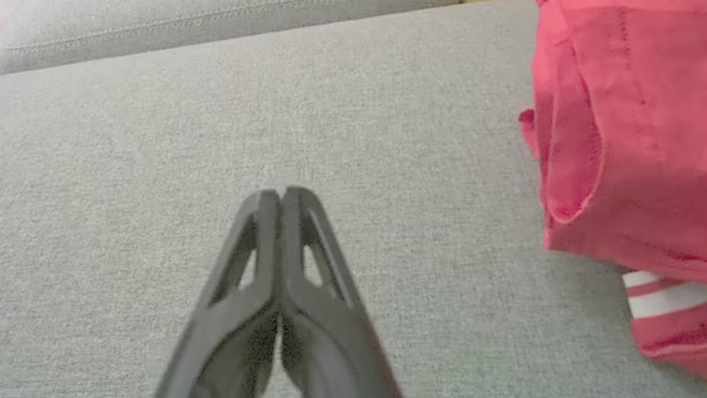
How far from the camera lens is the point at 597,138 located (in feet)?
0.697

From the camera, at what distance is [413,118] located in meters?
0.345

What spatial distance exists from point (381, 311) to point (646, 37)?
0.138 meters

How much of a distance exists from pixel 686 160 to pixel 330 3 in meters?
0.504

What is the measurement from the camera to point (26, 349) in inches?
10.05

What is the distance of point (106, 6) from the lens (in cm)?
67.3

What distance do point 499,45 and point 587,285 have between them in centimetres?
20.3

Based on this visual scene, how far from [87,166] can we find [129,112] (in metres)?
0.062

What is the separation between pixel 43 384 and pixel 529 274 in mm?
201

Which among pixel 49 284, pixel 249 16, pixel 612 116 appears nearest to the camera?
pixel 612 116

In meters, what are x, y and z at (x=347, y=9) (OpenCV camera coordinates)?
(-0.007, -0.202, 0.652)

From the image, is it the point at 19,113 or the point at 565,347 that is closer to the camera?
the point at 565,347

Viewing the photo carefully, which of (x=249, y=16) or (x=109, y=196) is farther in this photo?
(x=249, y=16)

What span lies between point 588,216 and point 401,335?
81 mm

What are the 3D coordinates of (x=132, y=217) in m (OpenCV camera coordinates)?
(-0.113, 0.010, 0.307)

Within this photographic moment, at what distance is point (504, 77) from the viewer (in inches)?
14.58

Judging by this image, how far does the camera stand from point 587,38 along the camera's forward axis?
22.4 cm

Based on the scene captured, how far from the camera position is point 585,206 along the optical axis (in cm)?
20.8

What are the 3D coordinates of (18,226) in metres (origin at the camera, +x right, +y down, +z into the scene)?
(-0.180, 0.016, 0.315)

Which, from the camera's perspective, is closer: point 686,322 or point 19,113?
point 686,322

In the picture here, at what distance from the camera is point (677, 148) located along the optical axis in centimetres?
20.4

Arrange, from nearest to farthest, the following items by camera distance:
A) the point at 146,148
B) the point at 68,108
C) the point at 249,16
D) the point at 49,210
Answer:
the point at 49,210, the point at 146,148, the point at 68,108, the point at 249,16

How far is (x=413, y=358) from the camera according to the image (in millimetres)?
236
